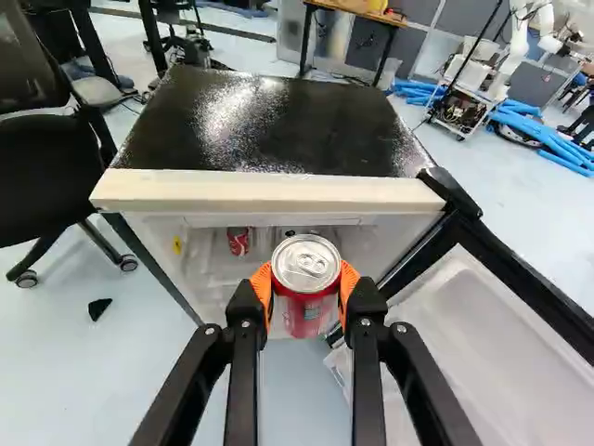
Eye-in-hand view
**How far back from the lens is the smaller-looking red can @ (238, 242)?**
That's 59.7 centimetres.

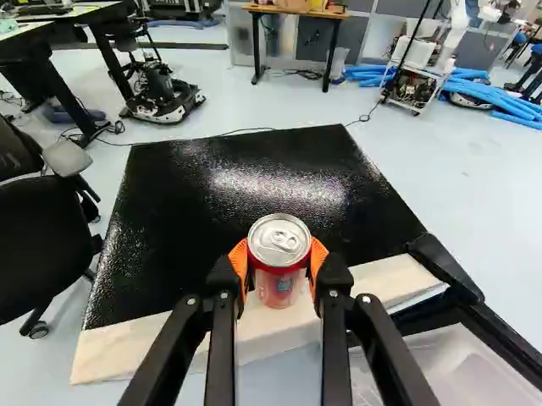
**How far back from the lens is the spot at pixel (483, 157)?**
That's 186.6 centimetres.

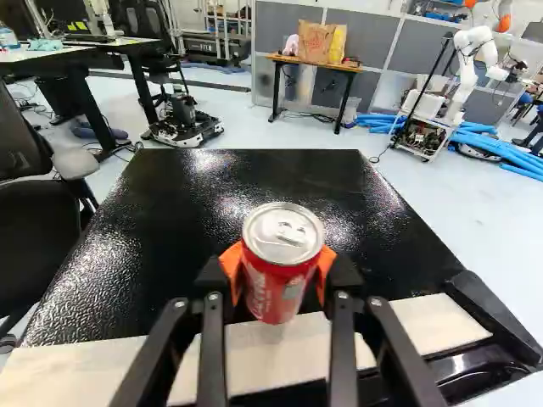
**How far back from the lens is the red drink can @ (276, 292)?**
That's 13.3 centimetres.

